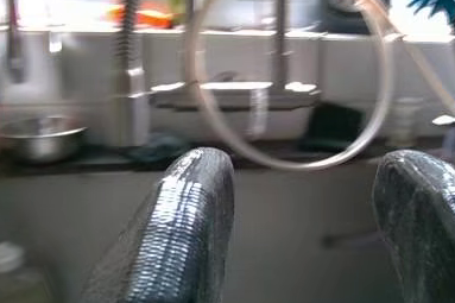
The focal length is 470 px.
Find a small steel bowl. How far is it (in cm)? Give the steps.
Location: (37, 139)
Opposite edges: (0, 140), (81, 140)
Apparent size = 81 − 0 = 81 px
Physical size ≈ 7.9 cm
Depth = focal length × physical size / apparent size = 470 × 7.9 / 81 = 45.8 cm
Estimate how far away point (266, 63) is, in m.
0.55
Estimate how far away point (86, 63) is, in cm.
52.6
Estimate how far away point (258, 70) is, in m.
0.56
